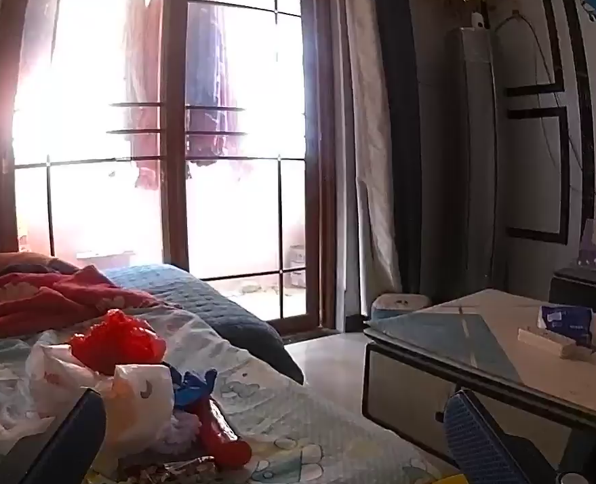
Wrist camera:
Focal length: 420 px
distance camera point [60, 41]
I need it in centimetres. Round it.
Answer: 154
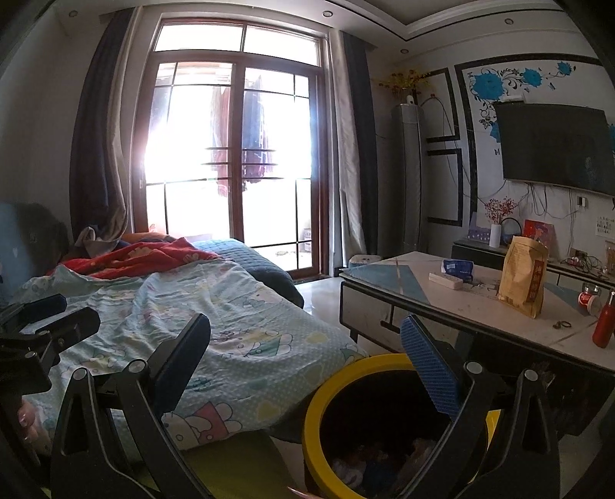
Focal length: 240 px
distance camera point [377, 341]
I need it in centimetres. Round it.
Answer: 95
